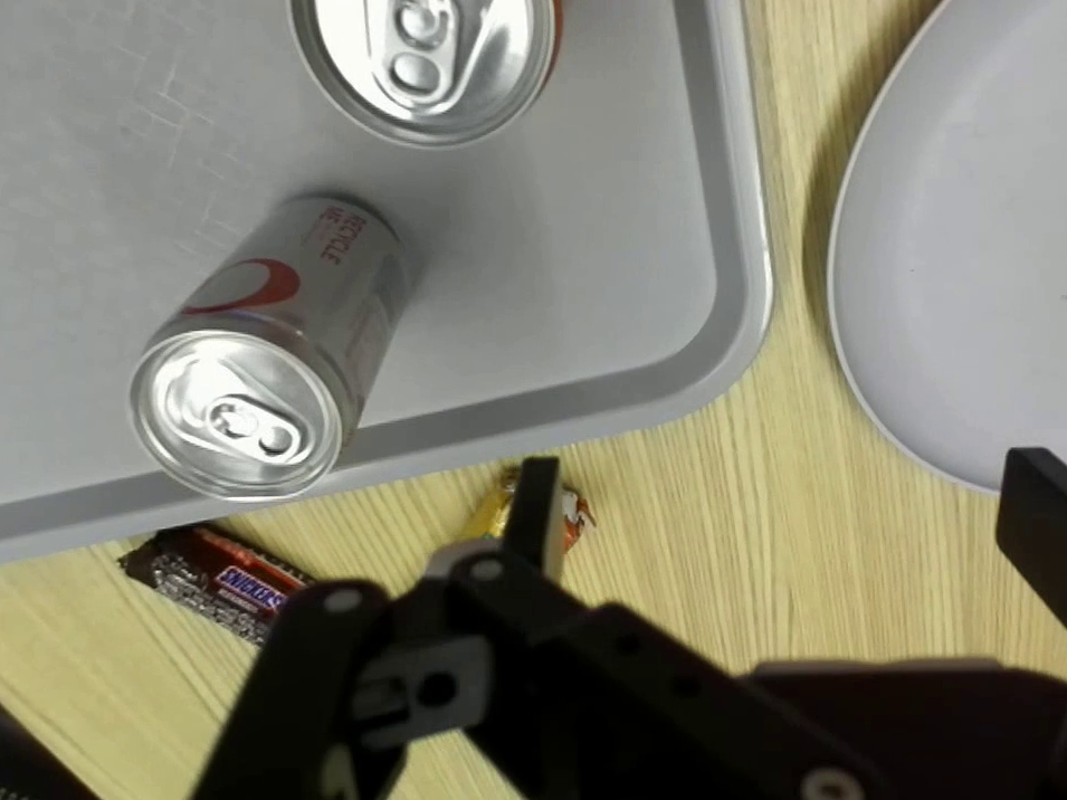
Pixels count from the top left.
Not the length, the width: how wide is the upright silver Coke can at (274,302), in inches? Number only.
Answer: 2.2
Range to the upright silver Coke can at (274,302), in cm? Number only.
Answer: 21.7
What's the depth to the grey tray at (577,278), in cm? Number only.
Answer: 31.4
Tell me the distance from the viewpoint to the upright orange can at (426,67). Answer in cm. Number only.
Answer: 17.7
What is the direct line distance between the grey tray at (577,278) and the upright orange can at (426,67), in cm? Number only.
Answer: 14.2
